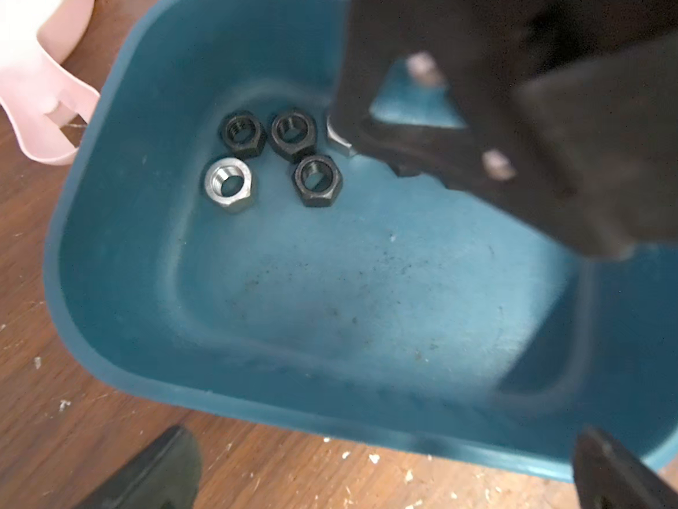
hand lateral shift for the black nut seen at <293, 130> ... left 49 millimetres
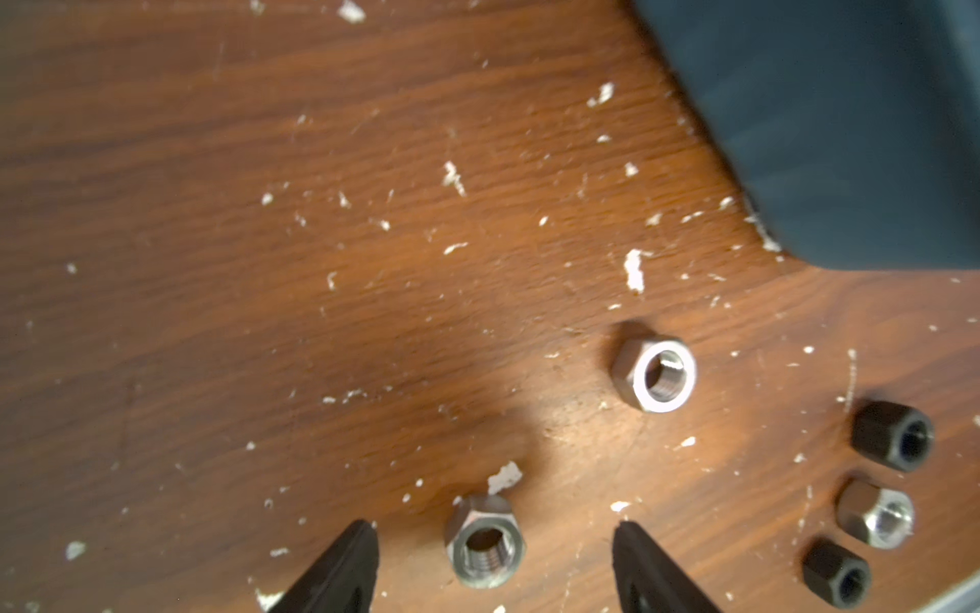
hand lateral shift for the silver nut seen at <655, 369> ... right 60 millimetres
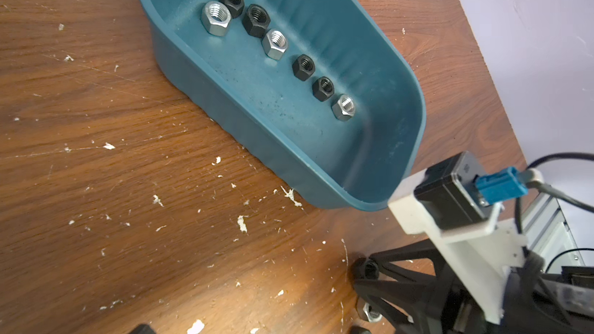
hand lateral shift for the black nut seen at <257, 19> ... left 14 millimetres
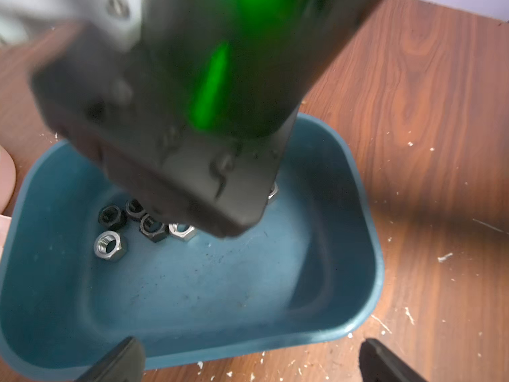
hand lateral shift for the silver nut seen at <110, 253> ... left 122 millimetres
